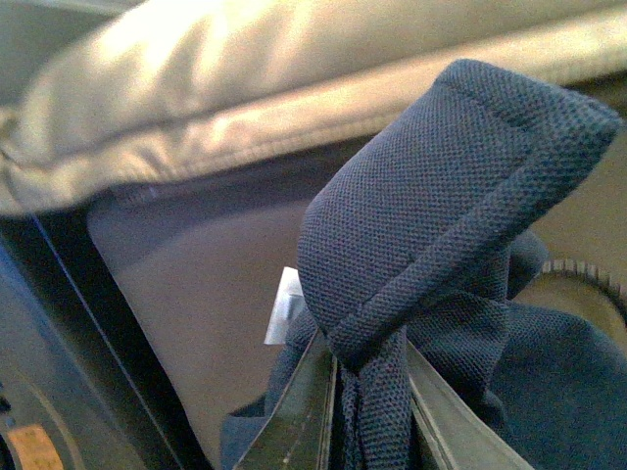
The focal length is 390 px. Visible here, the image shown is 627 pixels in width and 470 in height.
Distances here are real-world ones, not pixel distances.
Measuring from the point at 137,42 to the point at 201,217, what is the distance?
0.10 meters

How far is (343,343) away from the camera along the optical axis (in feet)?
0.22

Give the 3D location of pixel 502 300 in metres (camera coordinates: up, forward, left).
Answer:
(-0.016, 0.105, -0.051)

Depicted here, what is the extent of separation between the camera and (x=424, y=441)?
0.206 ft

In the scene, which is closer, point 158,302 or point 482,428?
point 482,428

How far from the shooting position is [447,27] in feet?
0.60

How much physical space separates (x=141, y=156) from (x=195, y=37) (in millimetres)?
66

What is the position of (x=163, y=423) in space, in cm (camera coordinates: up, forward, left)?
(-15.6, 32.9, 12.8)

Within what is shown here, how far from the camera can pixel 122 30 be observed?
0.21 meters

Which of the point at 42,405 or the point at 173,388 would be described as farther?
the point at 173,388

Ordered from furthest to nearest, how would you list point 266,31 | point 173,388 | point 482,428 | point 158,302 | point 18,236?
point 173,388
point 158,302
point 18,236
point 266,31
point 482,428

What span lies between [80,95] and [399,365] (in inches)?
8.28

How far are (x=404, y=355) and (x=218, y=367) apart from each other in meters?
0.25

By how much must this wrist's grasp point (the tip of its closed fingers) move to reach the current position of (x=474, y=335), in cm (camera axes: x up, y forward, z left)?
(-0.3, 0.3, -3.5)

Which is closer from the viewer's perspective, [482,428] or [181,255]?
[482,428]

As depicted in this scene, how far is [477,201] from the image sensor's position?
61mm

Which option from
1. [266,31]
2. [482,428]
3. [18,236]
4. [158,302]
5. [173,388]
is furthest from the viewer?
[173,388]

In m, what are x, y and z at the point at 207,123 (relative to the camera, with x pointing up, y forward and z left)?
(0.059, 0.196, 0.054)

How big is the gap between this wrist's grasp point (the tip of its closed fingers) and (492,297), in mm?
41

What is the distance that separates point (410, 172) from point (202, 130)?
0.15 meters

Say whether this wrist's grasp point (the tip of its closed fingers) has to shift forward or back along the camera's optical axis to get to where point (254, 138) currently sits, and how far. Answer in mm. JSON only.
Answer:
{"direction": "forward", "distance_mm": 93}

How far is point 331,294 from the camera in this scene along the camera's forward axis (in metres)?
0.07

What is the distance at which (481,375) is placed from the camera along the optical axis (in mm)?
98

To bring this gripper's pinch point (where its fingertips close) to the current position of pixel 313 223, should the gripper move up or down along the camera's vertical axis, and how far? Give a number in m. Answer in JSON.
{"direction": "up", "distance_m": 0.026}

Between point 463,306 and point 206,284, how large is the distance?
0.19 metres

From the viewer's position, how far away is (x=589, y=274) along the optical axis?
0.801 ft

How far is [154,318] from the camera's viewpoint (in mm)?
278
